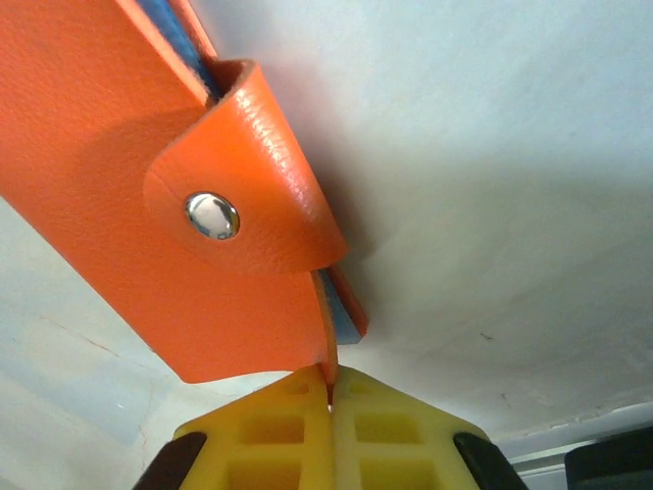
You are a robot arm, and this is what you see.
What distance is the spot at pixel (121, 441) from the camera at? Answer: 249mm.
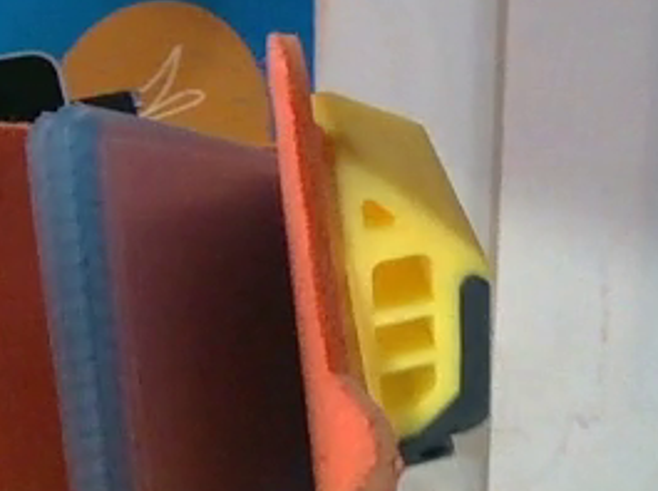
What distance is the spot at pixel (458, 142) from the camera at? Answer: 729mm.
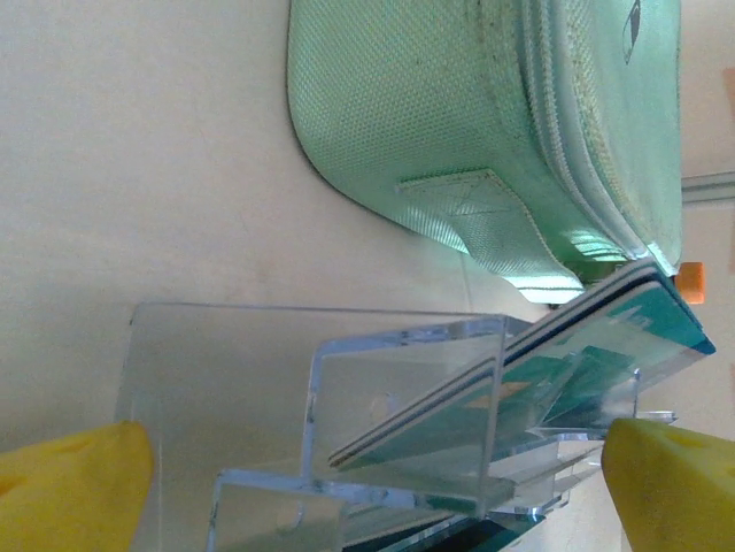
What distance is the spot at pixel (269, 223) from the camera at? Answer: 147mm.
